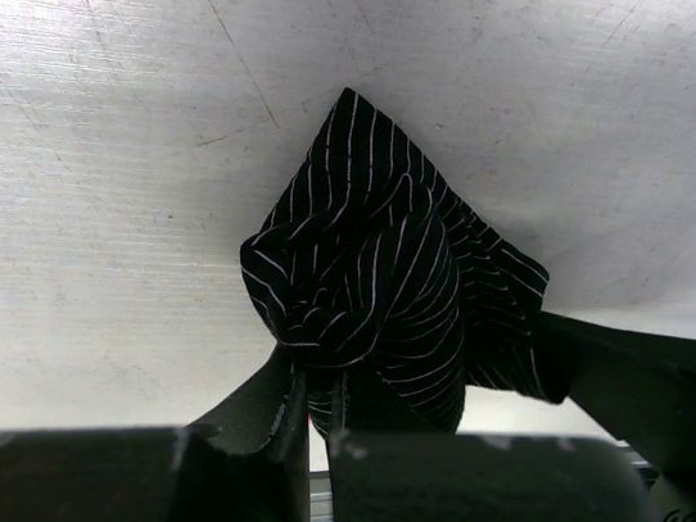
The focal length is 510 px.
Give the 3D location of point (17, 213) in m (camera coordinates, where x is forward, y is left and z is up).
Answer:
(0.126, 0.083, 0.012)

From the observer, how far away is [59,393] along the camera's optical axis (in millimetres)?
185

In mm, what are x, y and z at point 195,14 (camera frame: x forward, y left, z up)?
(100, 30, 49)

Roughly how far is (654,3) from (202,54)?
0.332 ft

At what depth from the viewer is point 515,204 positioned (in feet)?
0.50

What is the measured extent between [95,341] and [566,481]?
0.551ft

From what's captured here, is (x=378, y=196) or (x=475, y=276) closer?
(x=378, y=196)

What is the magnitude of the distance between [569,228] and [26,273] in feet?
0.54

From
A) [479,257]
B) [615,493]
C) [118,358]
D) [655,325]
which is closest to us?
[615,493]

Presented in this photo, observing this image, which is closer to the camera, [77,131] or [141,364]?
[77,131]

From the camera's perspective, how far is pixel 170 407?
0.672 feet

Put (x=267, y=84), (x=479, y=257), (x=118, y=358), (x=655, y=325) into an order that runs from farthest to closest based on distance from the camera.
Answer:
(x=655, y=325), (x=118, y=358), (x=479, y=257), (x=267, y=84)

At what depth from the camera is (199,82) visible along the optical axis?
0.11 meters

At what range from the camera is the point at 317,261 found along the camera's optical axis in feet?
0.40

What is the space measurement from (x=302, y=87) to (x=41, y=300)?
0.335ft

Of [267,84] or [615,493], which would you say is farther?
[267,84]

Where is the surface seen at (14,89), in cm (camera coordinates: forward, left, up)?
(10.5, 6.9, 3.6)

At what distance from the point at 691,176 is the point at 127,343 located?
7.52 inches

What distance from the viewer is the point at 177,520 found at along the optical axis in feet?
0.10

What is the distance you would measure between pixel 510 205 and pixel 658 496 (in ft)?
0.33

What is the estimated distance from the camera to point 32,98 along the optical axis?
10.6 cm

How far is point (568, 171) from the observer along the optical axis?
14.7 cm

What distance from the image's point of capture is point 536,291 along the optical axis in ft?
0.55
